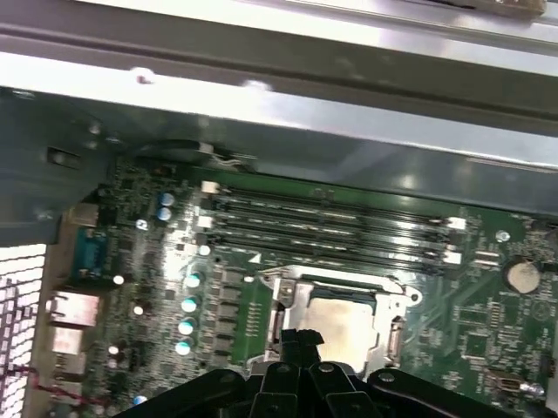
viewer distance to the surface at x=504, y=237 ... 8.7 in.
depth reading for the surface at x=303, y=203 ... 8.5 in.
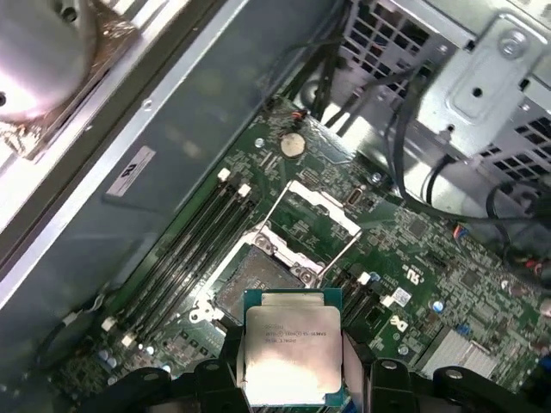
viewer distance to the surface at x=522, y=52 ... 8.1 in.
depth reading for the surface at x=455, y=274 ... 10.9 in.
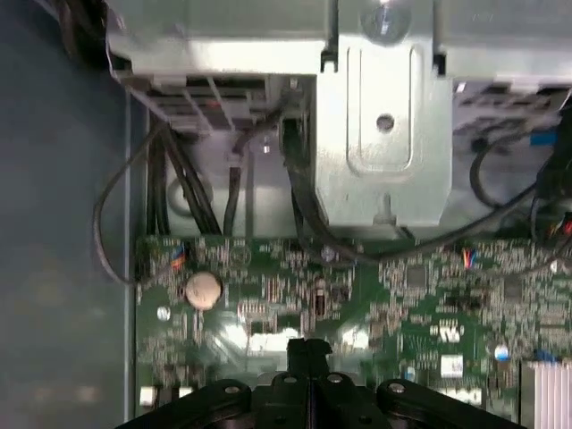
viewer distance to the surface at x=536, y=159 ... 8.7 in.
depth reading for the surface at x=265, y=307 ... 8.1 in.
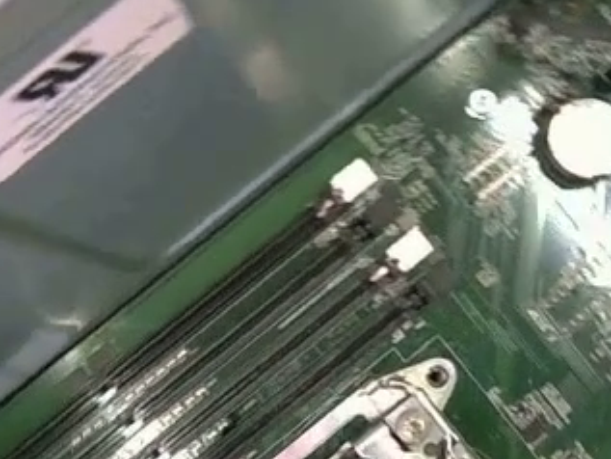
viewer distance to the surface at x=95, y=134 ... 4.0 in.
depth reading for the surface at x=257, y=373 ... 7.4 in.
